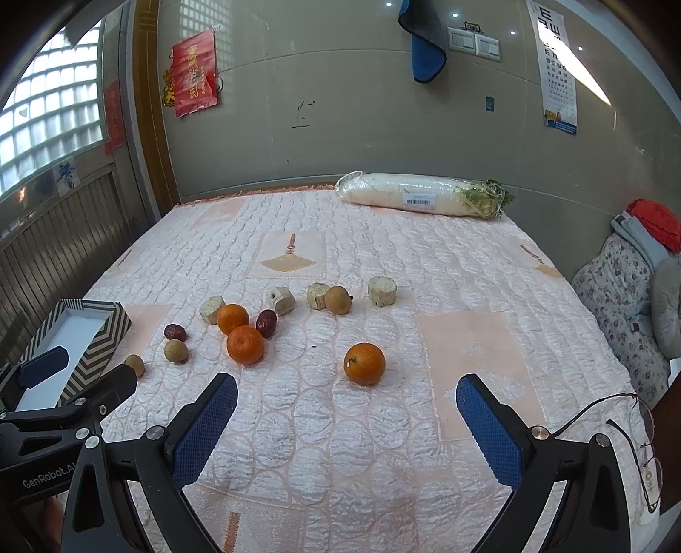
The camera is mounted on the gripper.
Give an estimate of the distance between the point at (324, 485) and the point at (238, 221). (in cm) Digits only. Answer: 46.4
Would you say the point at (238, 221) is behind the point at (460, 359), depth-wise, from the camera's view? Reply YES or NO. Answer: YES
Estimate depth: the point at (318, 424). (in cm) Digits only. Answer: 17.6
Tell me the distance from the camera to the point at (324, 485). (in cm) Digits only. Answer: 14.1
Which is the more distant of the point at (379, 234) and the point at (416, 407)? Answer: point at (379, 234)
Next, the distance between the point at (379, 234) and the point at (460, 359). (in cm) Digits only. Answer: 24.3
